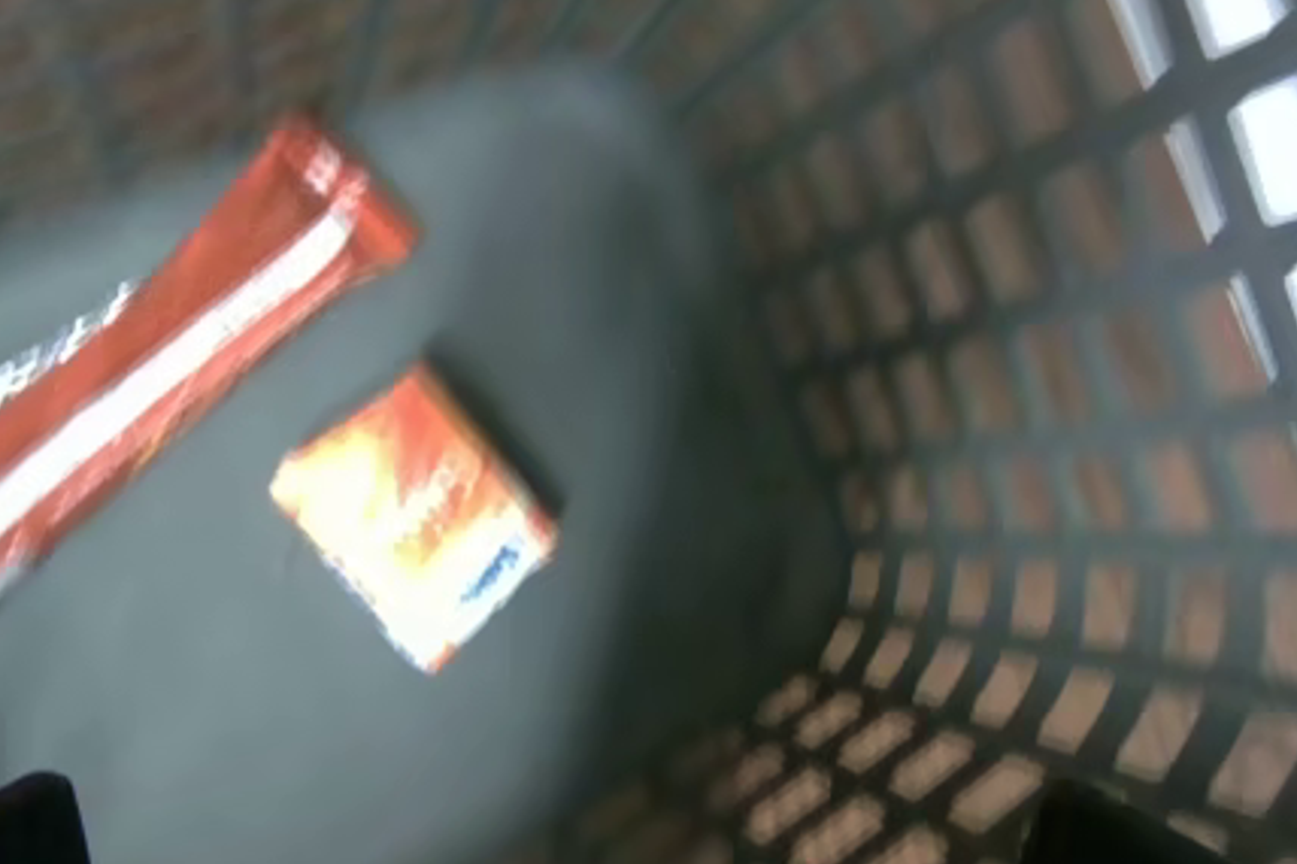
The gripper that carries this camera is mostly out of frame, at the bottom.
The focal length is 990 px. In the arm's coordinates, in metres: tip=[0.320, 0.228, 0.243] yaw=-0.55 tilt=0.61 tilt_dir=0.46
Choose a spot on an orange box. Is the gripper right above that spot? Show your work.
Orange box: at (407, 501)
Where the gripper would land: (291, 623)
Error right in the picture ≈ 0.030 m
Error up in the picture ≈ 0.037 m
Picture right, in the arm's axes = (cos(yaw), sin(yaw)) = (cos(-0.55), sin(-0.55)) = (0.853, -0.523)
Picture up, in the arm's axes = (-sin(yaw), cos(yaw)) = (0.523, 0.853)
Move = error right · picture right + error up · picture up = 0.030 · (0.853, -0.523) + 0.037 · (0.523, 0.853) = (0.045, 0.016) m
Goal = tip + move = (0.320, 0.228) + (0.045, 0.016) = (0.365, 0.244) m
Distance to move = √(0.045² + 0.016²) = 0.048 m
Lined up (within 0.02 m)? 0.048 ≥ 0.02, so no
